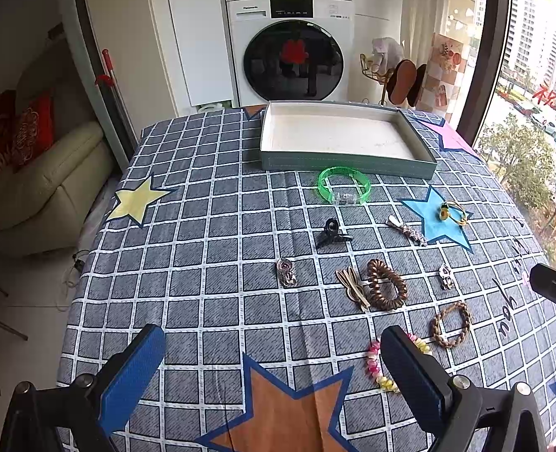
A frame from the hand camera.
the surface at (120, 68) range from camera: 74.6 cm
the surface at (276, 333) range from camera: 23.2 cm
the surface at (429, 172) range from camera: 37.0 cm
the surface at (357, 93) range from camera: 127.0 cm
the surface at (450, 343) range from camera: 20.6 cm
